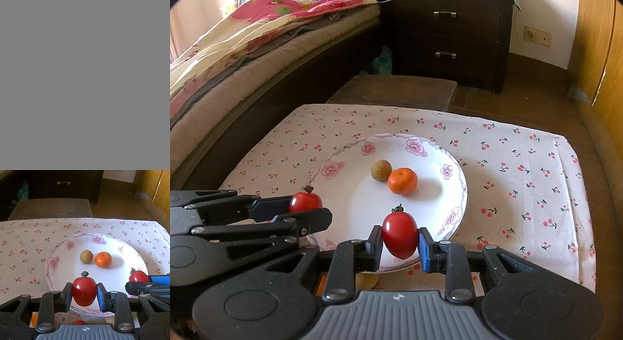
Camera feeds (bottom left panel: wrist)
> Width across the red tomato seen at (84, 292), please.
It measures about 31 mm.
> Could you tell me the width of the orange mandarin seen at (103, 259)?
33 mm or so.
> How far apart, point to point, are the brown stool seen at (50, 208) and the orange mandarin seen at (103, 259)?
About 287 mm.
> Judging by the image, how wide do you think the small brown round fruit seen at (86, 256) is?
It's about 25 mm across.
> Measure the white flowered plate seen at (57, 259) to the small brown round fruit seen at (86, 256), straight line.
Best guess: 54 mm.
> Hey, which is nearer the camera, the white flowered plate seen at (57, 259) or the brown stool seen at (50, 208)?
The white flowered plate.
> Find the depth of the cherry-print cloth seen at (4, 255).
It's about 265 mm away.
